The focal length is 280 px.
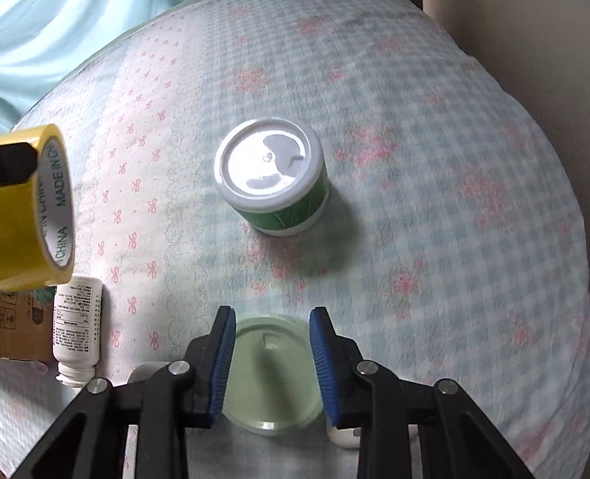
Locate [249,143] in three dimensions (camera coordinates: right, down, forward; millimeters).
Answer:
(-28, -61, 164)

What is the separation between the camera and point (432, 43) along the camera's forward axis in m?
0.24

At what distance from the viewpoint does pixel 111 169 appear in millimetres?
262

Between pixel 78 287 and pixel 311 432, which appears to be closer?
pixel 311 432

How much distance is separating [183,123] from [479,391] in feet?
1.16

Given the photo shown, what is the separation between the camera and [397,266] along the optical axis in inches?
6.73

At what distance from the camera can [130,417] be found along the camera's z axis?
56 millimetres

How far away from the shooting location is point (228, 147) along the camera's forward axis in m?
0.17

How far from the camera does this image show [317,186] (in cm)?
15.7

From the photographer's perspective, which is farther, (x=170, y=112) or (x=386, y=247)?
(x=170, y=112)

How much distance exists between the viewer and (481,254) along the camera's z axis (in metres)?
0.16

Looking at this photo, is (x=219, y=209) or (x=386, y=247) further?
(x=219, y=209)

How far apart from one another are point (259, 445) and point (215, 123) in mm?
277

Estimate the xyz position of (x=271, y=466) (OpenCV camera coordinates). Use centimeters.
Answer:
(-1.2, 15.3, 13.9)

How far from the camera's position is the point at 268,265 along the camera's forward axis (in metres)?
0.19

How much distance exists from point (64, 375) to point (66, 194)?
16.6 cm

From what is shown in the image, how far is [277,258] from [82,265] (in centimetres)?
22.2
